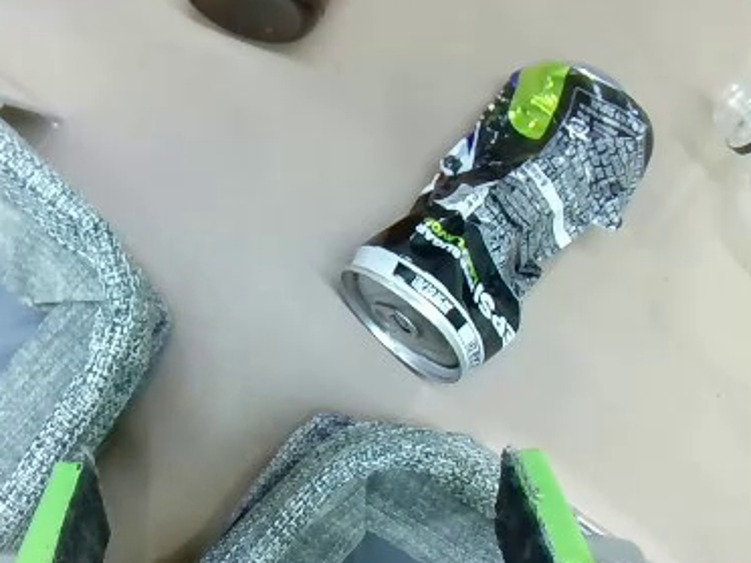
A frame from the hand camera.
1. Could you tell me the width of the crushed dark can at pixel (552, 162)? No need to be exact.
Close to 5 cm.
2. Estimate how far from the lens the crushed dark can at pixel (552, 162) is. No need to be exact.
25 cm.
